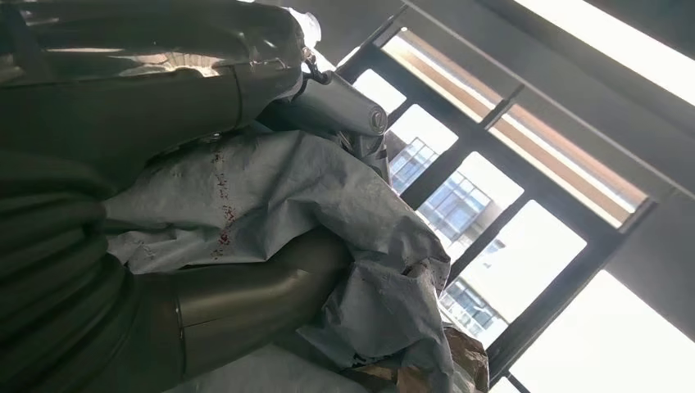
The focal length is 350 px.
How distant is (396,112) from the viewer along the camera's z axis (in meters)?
3.12

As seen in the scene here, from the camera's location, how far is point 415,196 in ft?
9.62

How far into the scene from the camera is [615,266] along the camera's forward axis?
2420 mm

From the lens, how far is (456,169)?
2928mm

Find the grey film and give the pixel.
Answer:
[329, 205]

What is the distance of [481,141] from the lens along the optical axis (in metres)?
2.93
